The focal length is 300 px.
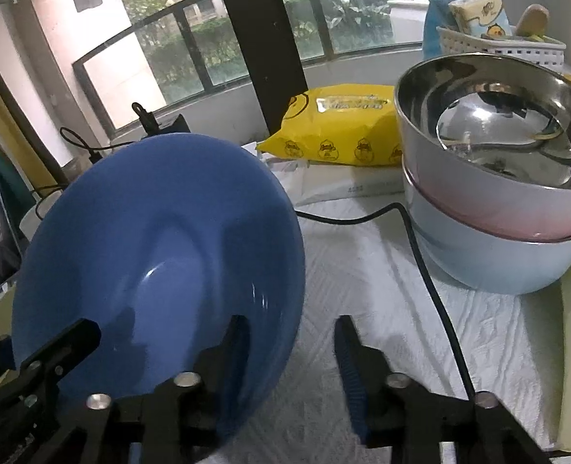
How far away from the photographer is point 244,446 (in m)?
0.128

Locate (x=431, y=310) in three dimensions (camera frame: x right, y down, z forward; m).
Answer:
(0.083, 0.044, 0.154)

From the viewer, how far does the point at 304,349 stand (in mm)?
163

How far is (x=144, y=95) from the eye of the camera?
1.655 metres

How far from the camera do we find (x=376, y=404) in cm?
6.9

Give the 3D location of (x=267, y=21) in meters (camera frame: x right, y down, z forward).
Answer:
(-0.024, -0.264, 0.310)

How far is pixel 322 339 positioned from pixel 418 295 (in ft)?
0.205

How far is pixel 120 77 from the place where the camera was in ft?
5.030

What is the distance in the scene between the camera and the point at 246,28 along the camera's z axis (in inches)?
12.47

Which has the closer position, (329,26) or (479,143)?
(479,143)

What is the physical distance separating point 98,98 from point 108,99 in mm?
76

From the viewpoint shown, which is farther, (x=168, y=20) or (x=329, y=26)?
(x=329, y=26)

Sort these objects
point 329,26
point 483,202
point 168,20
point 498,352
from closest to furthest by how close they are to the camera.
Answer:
point 483,202, point 498,352, point 168,20, point 329,26

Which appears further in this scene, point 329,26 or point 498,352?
point 329,26

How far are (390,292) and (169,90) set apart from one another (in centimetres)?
194.0

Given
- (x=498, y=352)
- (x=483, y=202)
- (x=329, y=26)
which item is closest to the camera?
(x=483, y=202)

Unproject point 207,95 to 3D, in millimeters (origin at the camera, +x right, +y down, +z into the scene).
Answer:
(-488, -855, 1704)

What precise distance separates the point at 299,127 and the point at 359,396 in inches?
8.23

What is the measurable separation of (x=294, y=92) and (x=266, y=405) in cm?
36.8

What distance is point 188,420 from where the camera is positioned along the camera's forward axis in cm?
6.4

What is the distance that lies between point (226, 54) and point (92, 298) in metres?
1.802

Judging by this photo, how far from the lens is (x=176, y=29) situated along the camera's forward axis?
1403 mm

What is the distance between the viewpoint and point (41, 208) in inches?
11.57
